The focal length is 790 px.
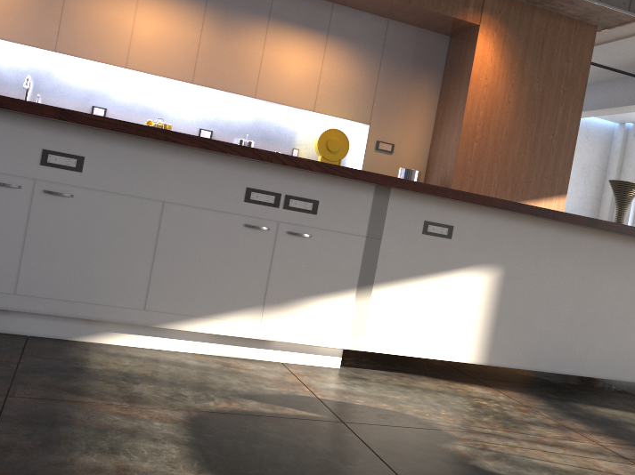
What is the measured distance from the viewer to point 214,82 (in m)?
6.18

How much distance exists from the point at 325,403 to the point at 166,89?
12.8 ft

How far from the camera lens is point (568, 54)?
638 cm

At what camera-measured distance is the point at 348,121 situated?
657cm

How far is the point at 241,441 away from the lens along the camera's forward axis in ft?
7.98

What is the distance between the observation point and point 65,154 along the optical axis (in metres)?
3.41

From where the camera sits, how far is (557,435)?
316cm

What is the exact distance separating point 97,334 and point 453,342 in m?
1.70

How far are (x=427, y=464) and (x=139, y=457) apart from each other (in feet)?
2.92

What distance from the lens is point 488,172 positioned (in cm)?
626

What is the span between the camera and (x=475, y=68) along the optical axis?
20.2ft

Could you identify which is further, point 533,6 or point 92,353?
point 533,6

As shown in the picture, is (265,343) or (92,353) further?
(265,343)

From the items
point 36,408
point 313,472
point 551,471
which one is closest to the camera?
point 313,472

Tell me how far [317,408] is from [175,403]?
540mm

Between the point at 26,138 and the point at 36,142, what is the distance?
4 cm

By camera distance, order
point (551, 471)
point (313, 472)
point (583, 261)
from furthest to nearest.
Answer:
point (583, 261), point (551, 471), point (313, 472)

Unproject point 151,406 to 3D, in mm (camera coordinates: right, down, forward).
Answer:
(-540, 558, 2664)

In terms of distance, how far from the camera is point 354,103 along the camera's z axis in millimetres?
6494

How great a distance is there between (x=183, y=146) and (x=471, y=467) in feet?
6.10

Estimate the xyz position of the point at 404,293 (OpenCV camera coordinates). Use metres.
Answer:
(0.43, 0.27, 3.87)

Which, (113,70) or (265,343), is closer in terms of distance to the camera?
(265,343)

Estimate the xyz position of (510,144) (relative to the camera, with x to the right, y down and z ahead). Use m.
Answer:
(1.57, -0.76, 6.30)
